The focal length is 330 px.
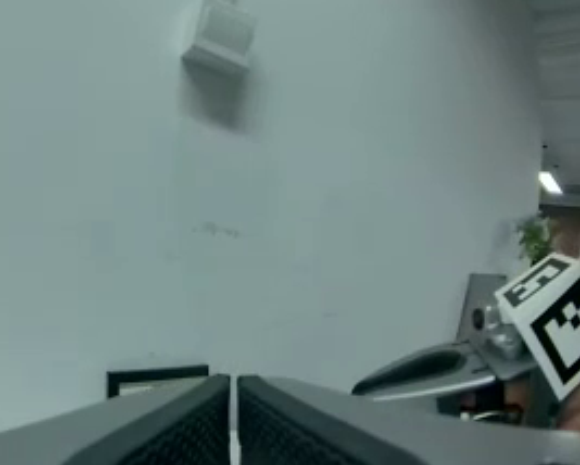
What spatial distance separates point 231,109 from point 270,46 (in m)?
0.14

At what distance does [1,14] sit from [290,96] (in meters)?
0.43

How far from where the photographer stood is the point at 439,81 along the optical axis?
83.0cm

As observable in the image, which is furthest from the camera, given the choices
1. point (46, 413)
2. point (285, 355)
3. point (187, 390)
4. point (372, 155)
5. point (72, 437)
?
point (372, 155)

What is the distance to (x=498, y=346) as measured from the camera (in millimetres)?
233

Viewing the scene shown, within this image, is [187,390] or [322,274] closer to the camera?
[187,390]

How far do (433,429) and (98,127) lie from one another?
0.41 metres

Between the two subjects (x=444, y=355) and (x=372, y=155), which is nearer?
(x=444, y=355)

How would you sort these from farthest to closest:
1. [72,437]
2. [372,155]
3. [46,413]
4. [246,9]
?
[372,155], [246,9], [46,413], [72,437]

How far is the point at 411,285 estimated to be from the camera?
82.0 centimetres

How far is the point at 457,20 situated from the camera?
90.7 cm

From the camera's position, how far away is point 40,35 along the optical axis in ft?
0.90

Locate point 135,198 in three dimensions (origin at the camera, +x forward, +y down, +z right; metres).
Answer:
(0.379, -0.042, -0.192)

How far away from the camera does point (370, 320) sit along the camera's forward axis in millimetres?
723

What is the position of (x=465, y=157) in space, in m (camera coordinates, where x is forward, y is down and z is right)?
(0.961, -0.220, 0.540)

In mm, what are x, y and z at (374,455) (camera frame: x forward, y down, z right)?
(62, 46, 19)

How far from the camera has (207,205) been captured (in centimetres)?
44.4

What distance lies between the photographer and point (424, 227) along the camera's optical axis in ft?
2.71

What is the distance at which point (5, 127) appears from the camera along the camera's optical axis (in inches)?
10.55

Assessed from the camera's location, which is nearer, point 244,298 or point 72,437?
point 72,437

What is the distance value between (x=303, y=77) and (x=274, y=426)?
54.2cm

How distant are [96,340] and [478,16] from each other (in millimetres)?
1496

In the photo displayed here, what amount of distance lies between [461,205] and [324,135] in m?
0.61
